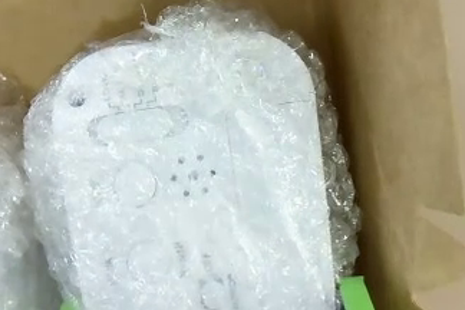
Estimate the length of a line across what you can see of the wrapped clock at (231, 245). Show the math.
Actual span ≈ 7.0 cm
Opposite edges: (47, 251), (332, 242)
Apparent span = √((332 - 47)² + (251 - 242)²) = 285 px
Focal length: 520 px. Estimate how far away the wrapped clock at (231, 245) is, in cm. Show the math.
Distance from the camera = focal length × actual span / apparent span = 520 × 7.0 / 285 = 12.8 cm
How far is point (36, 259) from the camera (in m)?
0.14
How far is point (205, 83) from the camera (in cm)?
11.9
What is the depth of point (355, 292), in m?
0.13
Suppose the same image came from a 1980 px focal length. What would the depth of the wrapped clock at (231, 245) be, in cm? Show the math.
Distance from the camera = focal length × actual span / apparent span = 1980 × 7.0 / 285 = 48.6 cm
